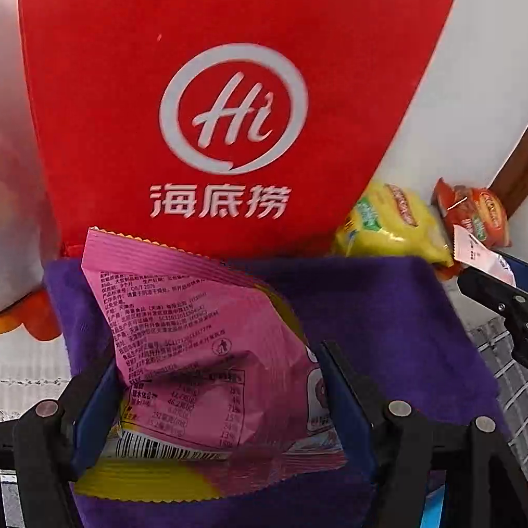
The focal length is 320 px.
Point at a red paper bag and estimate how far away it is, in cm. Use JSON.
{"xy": [226, 67], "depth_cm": 14.1}
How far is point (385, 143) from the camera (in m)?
0.192
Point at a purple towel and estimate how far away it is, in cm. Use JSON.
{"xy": [388, 312], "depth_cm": 27.2}
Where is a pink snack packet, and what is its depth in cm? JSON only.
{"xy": [221, 380], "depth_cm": 8.9}
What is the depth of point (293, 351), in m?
0.096
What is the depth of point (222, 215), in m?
0.224
